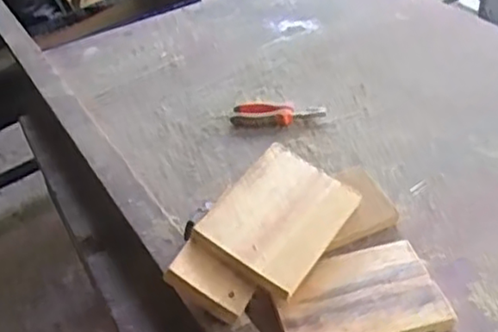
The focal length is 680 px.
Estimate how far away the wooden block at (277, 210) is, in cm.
83.7
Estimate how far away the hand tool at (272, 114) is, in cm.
114.9
